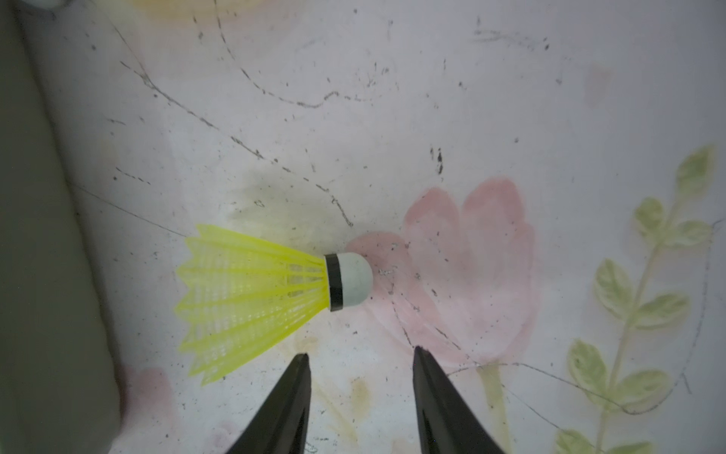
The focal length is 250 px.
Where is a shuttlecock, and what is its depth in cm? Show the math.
Pixel: (261, 287)
Edge pixels: (232, 231), (288, 335)
Size in the image = √((288 - 232)² + (335 - 231)²) = 118 px
Physical size ≈ 6.3 cm
Depth = focal length × physical size / size in the image = 250 × 6.3 / 118 = 13.3 cm
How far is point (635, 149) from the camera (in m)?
0.132
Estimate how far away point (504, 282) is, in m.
0.141
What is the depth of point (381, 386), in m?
0.149
